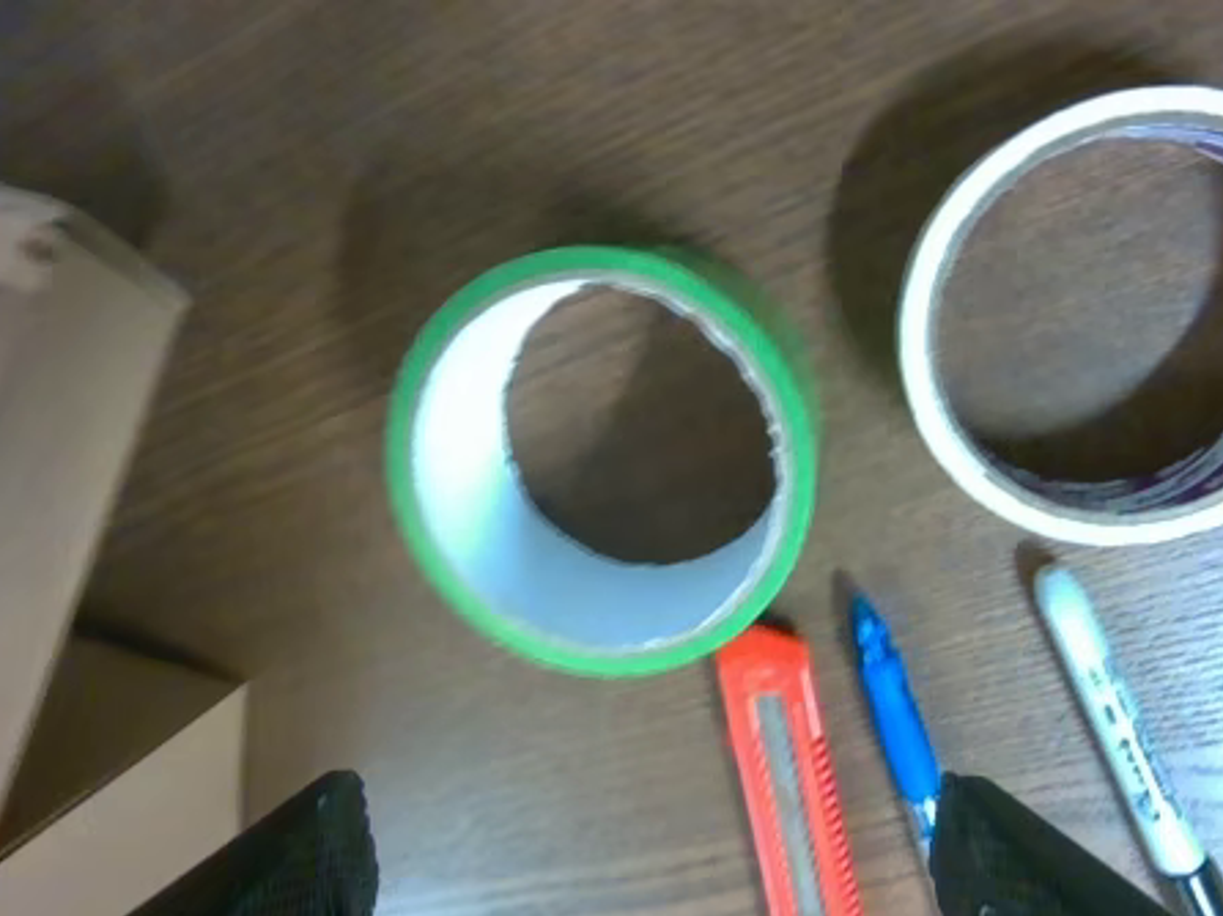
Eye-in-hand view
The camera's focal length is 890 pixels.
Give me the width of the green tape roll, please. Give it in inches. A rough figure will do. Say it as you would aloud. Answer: three inches
